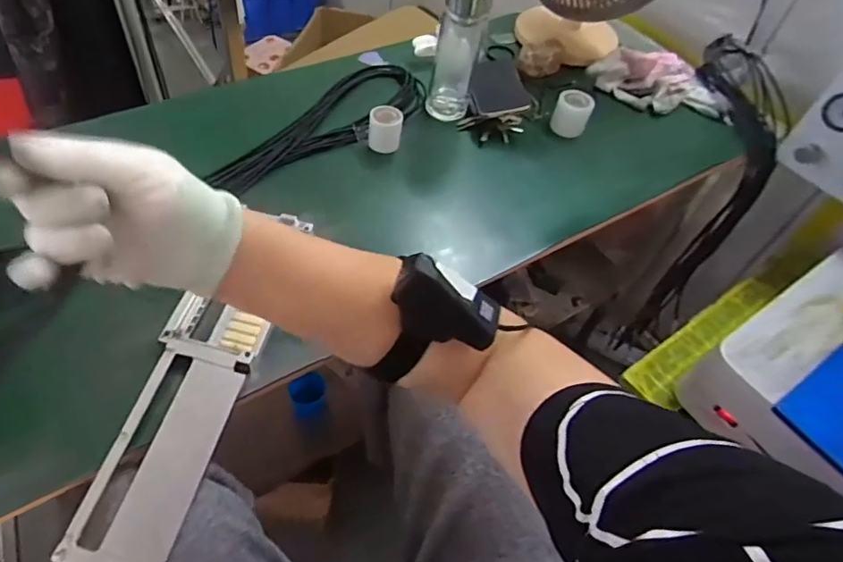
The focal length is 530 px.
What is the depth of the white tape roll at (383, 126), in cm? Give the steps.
Edges: (384, 104), (384, 154)
Real span: about 7.3 cm
Apparent span = 154 - 104 = 50 px
Depth = focal length * real span / apparent span = 530 * 7.3 / 50 = 77.4 cm
